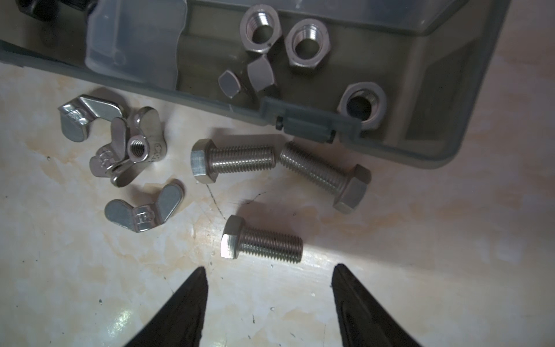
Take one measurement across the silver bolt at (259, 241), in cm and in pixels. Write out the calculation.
True span ≈ 5.0 cm
Edges: (222, 235), (302, 248)
Apparent span = sqrt((302 - 222)^2 + (248 - 235)^2) = 81 px
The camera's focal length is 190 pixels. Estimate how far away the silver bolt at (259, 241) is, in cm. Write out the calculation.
Distance = focal length * true span / apparent span = 190 * 5.0 / 81 = 11.7 cm
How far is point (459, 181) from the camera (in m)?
0.111
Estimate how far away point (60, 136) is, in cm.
16.4
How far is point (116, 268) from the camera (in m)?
0.165
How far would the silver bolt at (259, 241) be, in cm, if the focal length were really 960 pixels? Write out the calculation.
Distance = focal length * true span / apparent span = 960 * 5.0 / 81 = 59.3 cm
